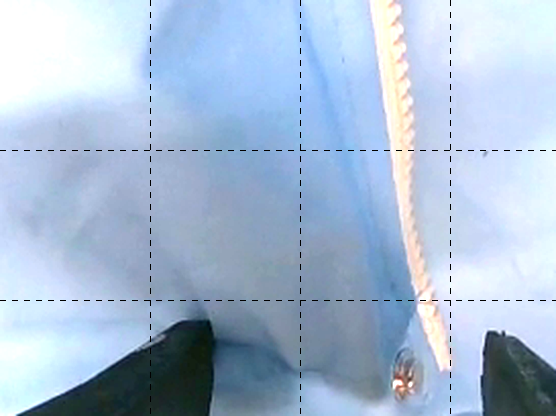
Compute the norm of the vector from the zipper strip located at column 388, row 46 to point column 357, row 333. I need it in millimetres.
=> 59
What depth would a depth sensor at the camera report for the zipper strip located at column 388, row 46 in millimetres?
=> 139
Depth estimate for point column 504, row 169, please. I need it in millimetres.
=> 157
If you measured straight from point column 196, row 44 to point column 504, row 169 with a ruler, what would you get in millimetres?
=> 65
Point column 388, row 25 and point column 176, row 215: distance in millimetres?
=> 50
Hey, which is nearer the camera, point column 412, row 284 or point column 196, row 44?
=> point column 196, row 44
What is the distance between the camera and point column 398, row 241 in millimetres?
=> 157
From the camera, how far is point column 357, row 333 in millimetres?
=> 163
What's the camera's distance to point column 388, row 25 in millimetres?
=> 138
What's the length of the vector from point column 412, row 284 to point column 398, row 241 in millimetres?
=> 11
